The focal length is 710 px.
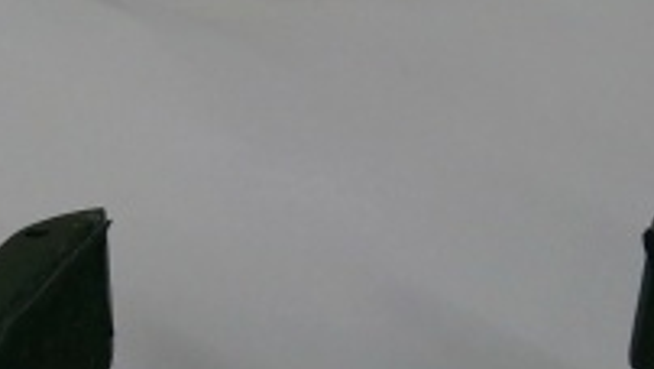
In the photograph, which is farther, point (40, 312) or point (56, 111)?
point (56, 111)

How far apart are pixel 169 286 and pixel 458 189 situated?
3.45 inches

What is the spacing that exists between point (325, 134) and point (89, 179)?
2.80 inches

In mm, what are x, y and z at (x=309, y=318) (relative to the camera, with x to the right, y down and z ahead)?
(-4, 32, 168)

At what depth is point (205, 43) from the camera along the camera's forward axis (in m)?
0.245

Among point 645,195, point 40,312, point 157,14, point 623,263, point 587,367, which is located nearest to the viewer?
point 40,312

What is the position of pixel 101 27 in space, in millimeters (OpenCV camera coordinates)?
(-79, -55, 244)

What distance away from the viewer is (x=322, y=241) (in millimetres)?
186

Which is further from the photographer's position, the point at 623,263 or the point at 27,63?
the point at 27,63

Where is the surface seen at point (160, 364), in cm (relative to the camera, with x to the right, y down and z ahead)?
(-3.7, 4.0, 15.5)

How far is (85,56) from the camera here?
9.13 inches

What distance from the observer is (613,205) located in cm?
20.9

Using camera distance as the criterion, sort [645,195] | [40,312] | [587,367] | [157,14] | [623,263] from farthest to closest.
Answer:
[157,14] > [645,195] > [623,263] > [587,367] > [40,312]

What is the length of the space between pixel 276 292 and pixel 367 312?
2.3 centimetres

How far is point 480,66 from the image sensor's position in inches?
10.05

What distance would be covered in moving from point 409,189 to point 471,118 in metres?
0.043

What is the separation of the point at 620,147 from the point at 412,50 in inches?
3.07

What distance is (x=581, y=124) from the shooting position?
0.236 meters

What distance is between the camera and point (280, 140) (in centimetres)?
21.2

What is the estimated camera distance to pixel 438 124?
227 millimetres

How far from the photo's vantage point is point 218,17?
0.844 ft

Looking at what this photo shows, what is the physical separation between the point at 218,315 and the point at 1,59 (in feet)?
0.402

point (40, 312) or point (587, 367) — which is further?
point (587, 367)
